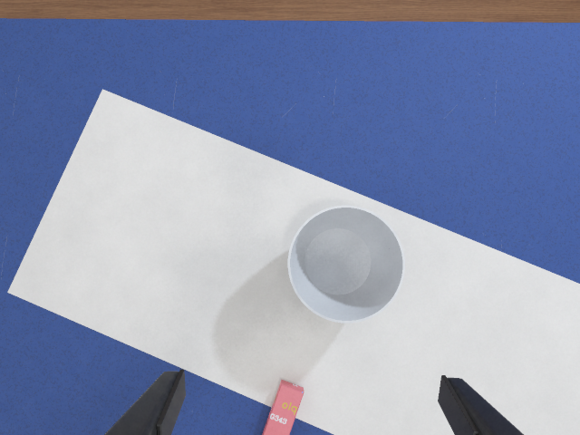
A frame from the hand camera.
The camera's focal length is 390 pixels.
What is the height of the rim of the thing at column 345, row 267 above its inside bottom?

approx. 6 cm

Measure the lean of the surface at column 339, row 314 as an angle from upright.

approx. 7°

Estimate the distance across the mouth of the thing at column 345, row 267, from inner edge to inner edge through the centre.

approx. 9 cm

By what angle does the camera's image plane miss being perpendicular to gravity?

approx. 5°

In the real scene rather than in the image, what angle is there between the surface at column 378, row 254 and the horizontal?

approx. 67°

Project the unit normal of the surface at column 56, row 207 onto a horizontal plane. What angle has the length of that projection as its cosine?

approx. 90°

